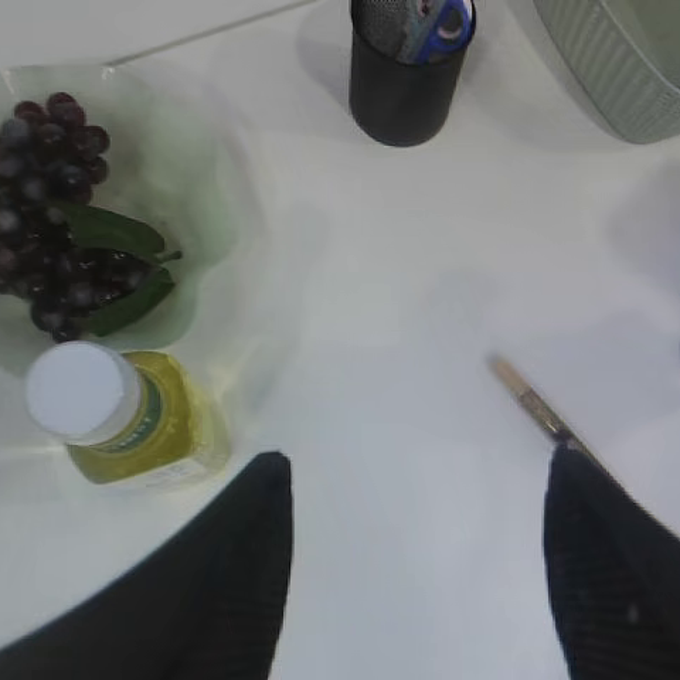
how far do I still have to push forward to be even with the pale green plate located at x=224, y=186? About 37.8 cm.
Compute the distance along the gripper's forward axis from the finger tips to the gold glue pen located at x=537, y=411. About 33.7 cm.
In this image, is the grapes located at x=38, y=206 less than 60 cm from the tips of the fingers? Yes.
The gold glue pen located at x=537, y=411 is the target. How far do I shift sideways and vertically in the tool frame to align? 8.8 cm to the right, then 16.8 cm down.
